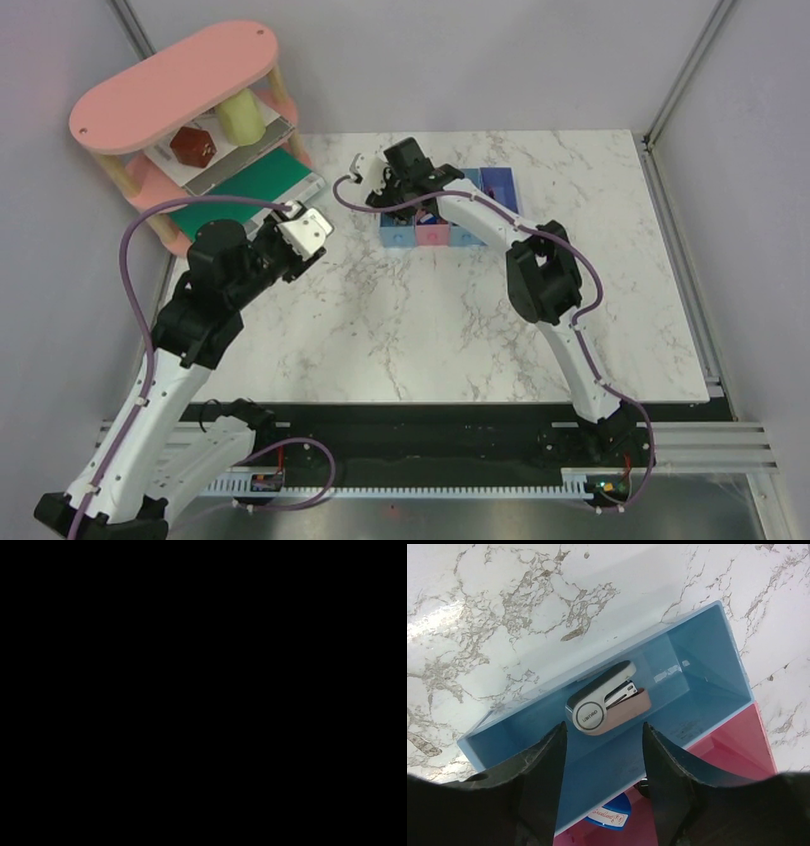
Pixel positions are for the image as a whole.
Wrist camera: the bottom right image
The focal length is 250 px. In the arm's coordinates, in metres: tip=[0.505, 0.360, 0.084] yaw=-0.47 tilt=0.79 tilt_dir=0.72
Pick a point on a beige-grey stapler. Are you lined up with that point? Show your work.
Beige-grey stapler: pixel (606, 705)
Going straight down, the gripper lands at: (590, 718)
Error right in the image: about 0.012 m
Error up in the image: about 0.009 m
Image right, in the arm's axes = (cos(yaw), sin(yaw)) = (cos(-0.47), sin(-0.47)) = (0.892, -0.453)
Image up, in the arm's axes = (-sin(yaw), cos(yaw)) = (0.453, 0.892)
Move = error right * image right + error up * image up = 0.012 * (0.892, -0.453) + 0.009 * (0.453, 0.892) = (0.015, 0.003) m
New position = tip + move = (0.505, 0.360) + (0.015, 0.003) = (0.520, 0.363) m
Distance to move = sqrt(0.015^2 + 0.003^2) = 0.015 m
Lined up (within 0.02 m)? 0.015 < 0.02, so yes
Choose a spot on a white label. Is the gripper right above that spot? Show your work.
White label: pixel (611, 816)
Going straight down, the gripper lands at: (590, 718)
Error right in the image: about 0.008 m
Error up in the image: about -0.067 m
Image right, in the arm's axes = (cos(yaw), sin(yaw)) = (cos(-0.47), sin(-0.47)) = (0.892, -0.453)
Image up, in the arm's axes = (-sin(yaw), cos(yaw)) = (0.453, 0.892)
Move = error right * image right + error up * image up = 0.008 * (0.892, -0.453) + (-0.067) * (0.453, 0.892) = (-0.023, -0.063) m
New position = tip + move = (0.505, 0.360) + (-0.023, -0.063) = (0.482, 0.297) m
Distance to move = sqrt((-0.023)^2 + (-0.063)^2) = 0.067 m
Lined up (within 0.02 m)? 0.067 >= 0.02, so no
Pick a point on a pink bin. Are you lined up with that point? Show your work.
Pink bin: pixel (741, 745)
Going straight down, the gripper lands at: (590, 718)
Error right in the image: about 0.131 m
Error up in the image: about -0.032 m
Image right, in the arm's axes = (cos(yaw), sin(yaw)) = (cos(-0.47), sin(-0.47)) = (0.892, -0.453)
Image up, in the arm's axes = (-sin(yaw), cos(yaw)) = (0.453, 0.892)
Move = error right * image right + error up * image up = 0.131 * (0.892, -0.453) + (-0.032) * (0.453, 0.892) = (0.102, -0.088) m
New position = tip + move = (0.505, 0.360) + (0.102, -0.088) = (0.607, 0.272) m
Distance to move = sqrt(0.102^2 + (-0.088)^2) = 0.135 m
Lined up (within 0.02 m)? 0.135 >= 0.02, so no
